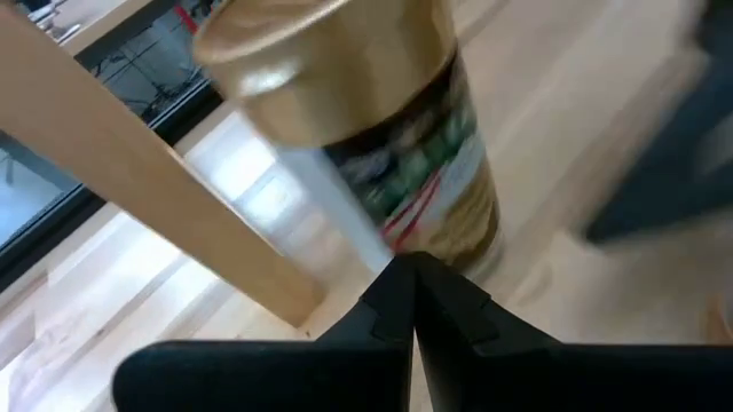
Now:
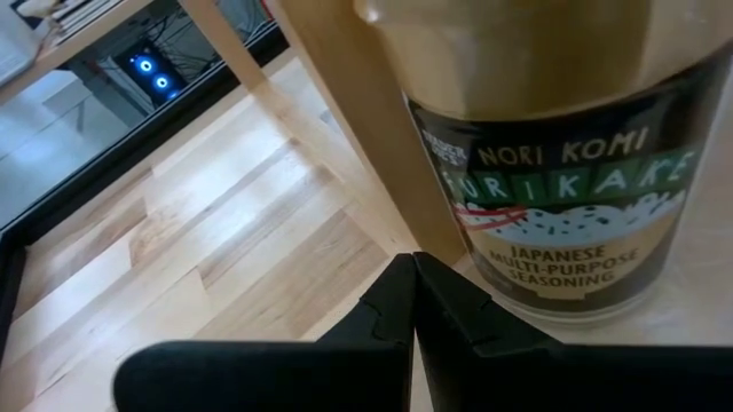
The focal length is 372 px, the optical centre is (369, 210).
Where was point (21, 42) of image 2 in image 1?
out of view
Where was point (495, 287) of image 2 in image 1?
out of view
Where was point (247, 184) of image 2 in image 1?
[145, 298]
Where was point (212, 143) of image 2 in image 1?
[113, 242]
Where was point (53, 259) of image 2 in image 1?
out of view
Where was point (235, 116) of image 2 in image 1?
hidden
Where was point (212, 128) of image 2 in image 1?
[115, 222]
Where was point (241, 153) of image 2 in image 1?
[141, 256]
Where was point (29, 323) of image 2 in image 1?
out of view
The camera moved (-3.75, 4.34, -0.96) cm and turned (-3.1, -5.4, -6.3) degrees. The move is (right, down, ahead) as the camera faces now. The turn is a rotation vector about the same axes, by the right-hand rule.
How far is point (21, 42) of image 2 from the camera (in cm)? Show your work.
Same point in image 1: out of view, so can't triangulate
Estimated depth ≈ 73.8 cm
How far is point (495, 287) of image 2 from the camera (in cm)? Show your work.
Same point in image 1: out of view, so can't triangulate
Estimated depth ≈ 12.3 cm
